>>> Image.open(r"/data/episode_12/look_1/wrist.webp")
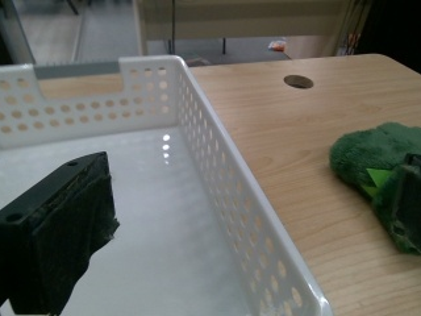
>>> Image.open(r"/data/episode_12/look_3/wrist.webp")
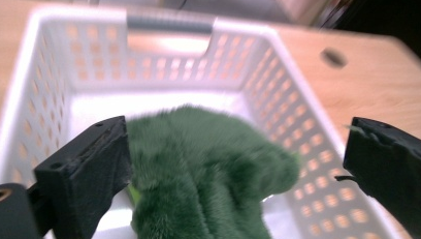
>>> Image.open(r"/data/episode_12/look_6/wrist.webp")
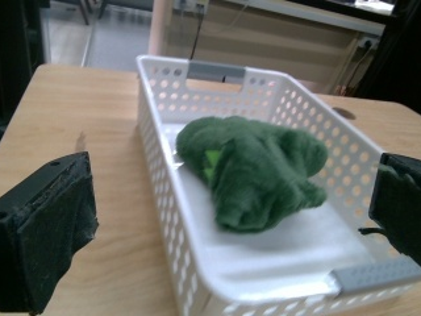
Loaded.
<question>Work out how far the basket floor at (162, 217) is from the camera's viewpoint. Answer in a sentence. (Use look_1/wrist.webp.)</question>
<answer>I'd estimate 25.0cm.</answer>
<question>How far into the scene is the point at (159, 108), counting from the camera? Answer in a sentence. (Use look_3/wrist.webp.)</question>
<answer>It's 24.4cm away.</answer>
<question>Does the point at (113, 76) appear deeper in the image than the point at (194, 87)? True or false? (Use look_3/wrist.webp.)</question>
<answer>false</answer>
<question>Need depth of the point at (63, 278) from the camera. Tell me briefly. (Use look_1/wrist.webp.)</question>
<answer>6.7cm from the camera.</answer>
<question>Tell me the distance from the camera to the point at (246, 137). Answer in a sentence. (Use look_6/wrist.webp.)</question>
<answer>I'd estimate 26.4cm.</answer>
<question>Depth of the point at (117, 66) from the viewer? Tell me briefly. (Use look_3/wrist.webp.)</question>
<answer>About 22.1cm.</answer>
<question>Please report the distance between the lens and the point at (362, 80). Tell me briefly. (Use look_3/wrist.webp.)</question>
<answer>Somewhere near 38.8cm.</answer>
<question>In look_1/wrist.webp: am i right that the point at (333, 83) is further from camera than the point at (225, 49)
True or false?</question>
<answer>false</answer>
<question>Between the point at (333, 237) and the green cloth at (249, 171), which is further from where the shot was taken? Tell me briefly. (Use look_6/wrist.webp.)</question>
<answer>Farther: the point at (333, 237)</answer>
